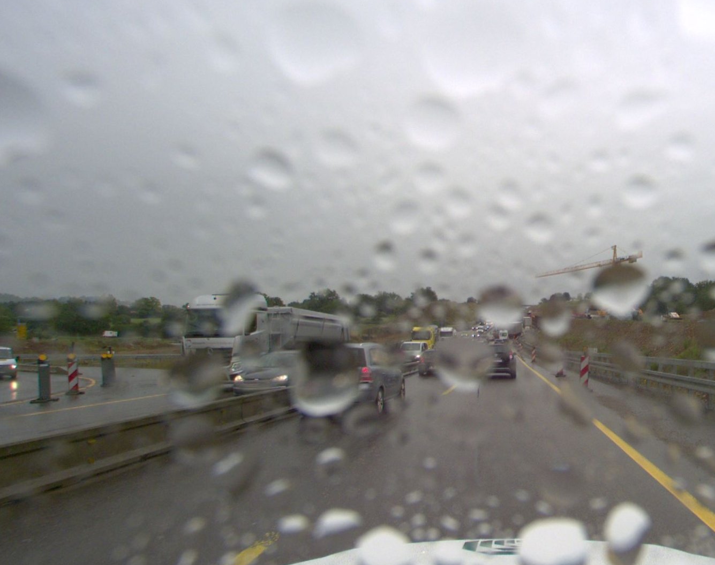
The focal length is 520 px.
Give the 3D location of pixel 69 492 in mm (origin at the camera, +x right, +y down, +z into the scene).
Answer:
(-3036, 2327, 6555)

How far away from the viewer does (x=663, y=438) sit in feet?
23.4

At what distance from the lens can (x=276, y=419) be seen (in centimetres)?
1149

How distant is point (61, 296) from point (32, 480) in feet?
56.7

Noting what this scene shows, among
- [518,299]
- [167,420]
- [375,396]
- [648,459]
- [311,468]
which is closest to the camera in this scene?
[648,459]

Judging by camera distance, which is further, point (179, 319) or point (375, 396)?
point (179, 319)

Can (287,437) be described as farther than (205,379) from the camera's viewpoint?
No

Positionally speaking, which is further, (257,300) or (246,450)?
(257,300)

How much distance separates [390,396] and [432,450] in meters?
5.40

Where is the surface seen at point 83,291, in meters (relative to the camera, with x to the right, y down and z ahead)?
(-9.39, 0.48, 22.23)

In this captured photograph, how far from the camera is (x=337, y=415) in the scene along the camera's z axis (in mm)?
10681

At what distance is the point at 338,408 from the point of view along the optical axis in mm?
10654

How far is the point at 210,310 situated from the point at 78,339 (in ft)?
16.2

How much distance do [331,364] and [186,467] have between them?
388 cm

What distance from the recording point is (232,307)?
2073 cm

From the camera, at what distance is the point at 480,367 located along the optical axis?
22201 mm

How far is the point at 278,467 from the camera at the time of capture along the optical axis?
12.4 meters

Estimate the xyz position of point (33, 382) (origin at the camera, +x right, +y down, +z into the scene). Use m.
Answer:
(-10.76, 3.59, 21.47)

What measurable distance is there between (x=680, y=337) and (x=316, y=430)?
3140cm

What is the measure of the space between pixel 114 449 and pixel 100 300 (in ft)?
53.6

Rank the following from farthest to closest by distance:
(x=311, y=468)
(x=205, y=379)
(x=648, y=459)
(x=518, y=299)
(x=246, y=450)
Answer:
(x=518, y=299) > (x=205, y=379) > (x=246, y=450) > (x=311, y=468) > (x=648, y=459)

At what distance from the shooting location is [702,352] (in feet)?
83.0

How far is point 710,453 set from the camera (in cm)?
601
